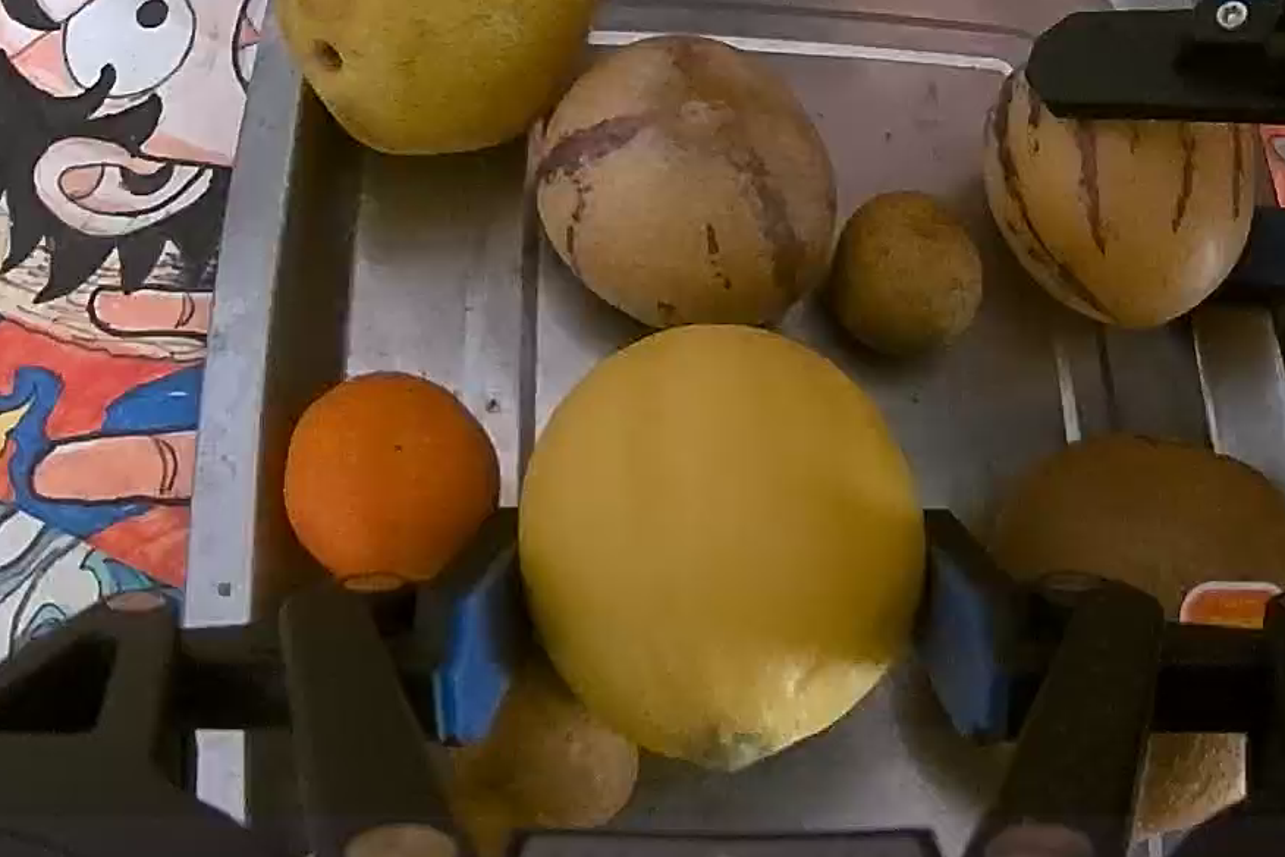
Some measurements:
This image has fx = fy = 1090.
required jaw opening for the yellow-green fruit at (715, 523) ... 0.048 metres
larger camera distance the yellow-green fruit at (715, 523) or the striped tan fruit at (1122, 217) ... The striped tan fruit
